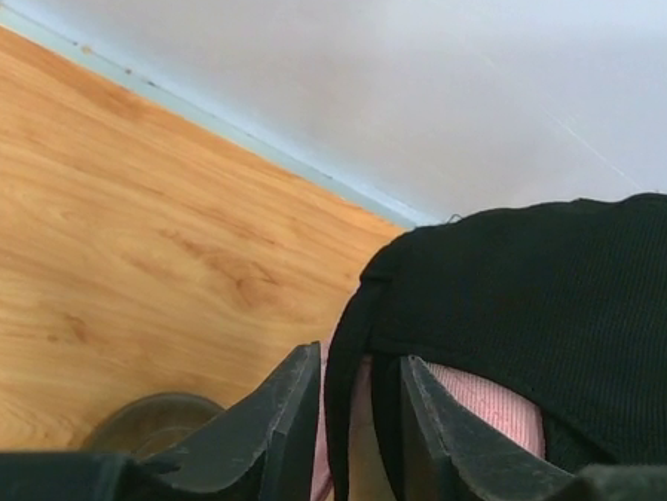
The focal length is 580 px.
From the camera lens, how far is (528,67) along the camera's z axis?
54.8 centimetres

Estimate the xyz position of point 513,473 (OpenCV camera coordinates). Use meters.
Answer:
(0.023, 0.029, 0.072)

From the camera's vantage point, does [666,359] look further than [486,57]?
No

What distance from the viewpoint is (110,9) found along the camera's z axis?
54.1cm

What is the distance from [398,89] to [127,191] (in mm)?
280

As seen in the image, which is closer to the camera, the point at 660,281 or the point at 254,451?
the point at 254,451

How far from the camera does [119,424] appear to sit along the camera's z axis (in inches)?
17.59

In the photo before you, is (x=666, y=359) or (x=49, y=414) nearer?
(x=666, y=359)

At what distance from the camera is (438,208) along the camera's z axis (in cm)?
76.9

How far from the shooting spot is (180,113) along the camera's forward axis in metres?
0.612

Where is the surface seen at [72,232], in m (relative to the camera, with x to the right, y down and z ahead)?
(-0.220, -0.014, 0.499)

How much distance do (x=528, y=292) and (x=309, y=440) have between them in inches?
2.56

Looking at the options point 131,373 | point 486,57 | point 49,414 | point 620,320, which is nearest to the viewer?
point 620,320

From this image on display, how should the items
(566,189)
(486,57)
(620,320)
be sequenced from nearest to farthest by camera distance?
(620,320), (486,57), (566,189)

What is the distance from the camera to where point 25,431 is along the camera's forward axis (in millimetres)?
427

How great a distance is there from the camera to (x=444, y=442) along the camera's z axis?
0.278 ft

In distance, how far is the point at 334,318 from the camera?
2.101 feet

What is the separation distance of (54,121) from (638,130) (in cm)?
56.9

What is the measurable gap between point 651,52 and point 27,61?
552mm

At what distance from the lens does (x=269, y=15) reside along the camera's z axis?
528 mm

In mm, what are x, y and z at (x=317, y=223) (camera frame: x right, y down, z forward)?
(-18, -30, 673)

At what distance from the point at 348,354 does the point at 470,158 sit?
1.825 ft

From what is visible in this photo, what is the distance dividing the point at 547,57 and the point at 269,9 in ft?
0.831
